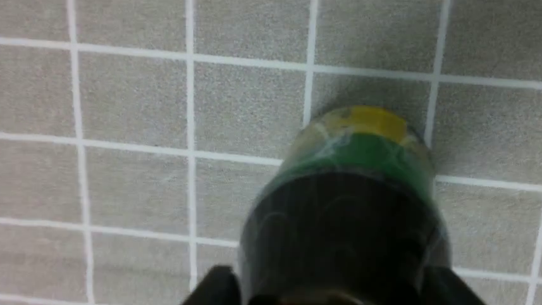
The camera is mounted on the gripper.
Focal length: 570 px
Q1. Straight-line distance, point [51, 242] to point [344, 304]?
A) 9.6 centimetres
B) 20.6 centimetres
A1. B) 20.6 centimetres

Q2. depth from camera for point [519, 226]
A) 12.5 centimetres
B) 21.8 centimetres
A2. B) 21.8 centimetres

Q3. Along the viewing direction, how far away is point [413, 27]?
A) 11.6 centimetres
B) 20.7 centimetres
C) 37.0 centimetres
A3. B) 20.7 centimetres

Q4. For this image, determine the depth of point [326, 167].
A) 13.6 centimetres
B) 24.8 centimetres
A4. A) 13.6 centimetres

